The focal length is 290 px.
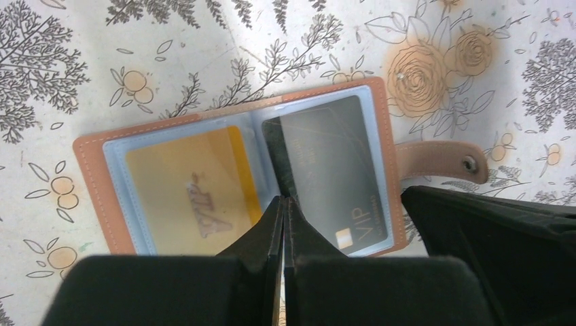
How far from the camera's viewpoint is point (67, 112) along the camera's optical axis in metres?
0.135

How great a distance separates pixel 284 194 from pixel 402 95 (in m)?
0.090

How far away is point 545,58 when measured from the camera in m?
0.188

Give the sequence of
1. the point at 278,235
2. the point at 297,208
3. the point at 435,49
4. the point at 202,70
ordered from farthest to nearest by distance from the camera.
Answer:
the point at 435,49 > the point at 202,70 > the point at 297,208 > the point at 278,235

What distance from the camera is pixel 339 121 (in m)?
0.153

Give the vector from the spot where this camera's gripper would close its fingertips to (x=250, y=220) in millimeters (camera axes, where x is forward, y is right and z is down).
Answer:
(1, -18, 9)

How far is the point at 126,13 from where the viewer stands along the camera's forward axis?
0.442ft

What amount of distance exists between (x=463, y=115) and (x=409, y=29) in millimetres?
64

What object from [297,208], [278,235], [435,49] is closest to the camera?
[278,235]

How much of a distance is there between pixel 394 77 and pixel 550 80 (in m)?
0.115

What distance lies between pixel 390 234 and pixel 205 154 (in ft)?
0.376

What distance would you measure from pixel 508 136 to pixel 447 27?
0.083 meters

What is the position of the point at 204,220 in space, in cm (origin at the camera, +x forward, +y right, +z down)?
(14.5, -4.2, 2.7)

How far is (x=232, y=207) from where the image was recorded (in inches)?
5.78

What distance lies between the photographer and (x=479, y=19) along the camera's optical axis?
0.571ft

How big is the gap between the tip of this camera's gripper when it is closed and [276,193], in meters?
0.007

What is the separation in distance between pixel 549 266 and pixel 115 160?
0.597 feet

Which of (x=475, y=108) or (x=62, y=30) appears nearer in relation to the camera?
(x=62, y=30)

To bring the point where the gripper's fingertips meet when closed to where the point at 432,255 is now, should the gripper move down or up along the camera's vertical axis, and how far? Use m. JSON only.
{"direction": "down", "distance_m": 0.030}

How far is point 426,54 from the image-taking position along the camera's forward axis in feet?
0.558

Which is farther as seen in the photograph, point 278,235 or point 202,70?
point 202,70

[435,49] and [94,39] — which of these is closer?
[94,39]

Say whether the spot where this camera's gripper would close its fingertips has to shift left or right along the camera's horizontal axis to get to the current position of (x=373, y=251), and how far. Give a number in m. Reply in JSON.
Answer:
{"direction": "right", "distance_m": 0.052}

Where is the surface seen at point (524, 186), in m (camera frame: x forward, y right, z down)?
(0.200, 0.163, 0.014)

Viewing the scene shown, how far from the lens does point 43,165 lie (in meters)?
0.136

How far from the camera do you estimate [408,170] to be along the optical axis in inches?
6.87

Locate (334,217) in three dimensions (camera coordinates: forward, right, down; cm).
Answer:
(16.1, 2.5, 2.8)
